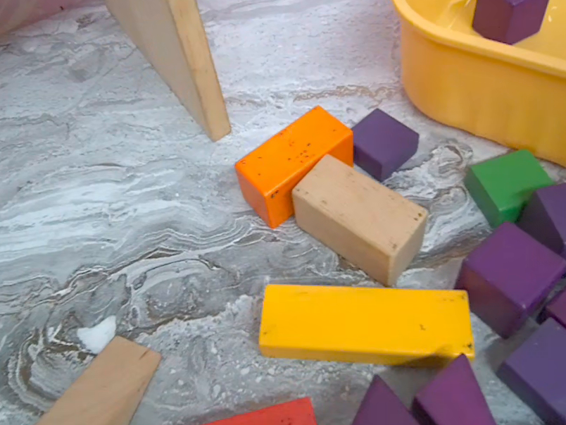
Input: Camera-to-yellow block seen at (319,323) range? Answer in a sentence.
Output: The yellow block seen at (319,323) appears at a camera distance of 213 mm.
Input: Looking at this picture, how long is the yellow block seen at (319,323)? Answer in a sentence.
Output: The length of the yellow block seen at (319,323) is about 90 mm.
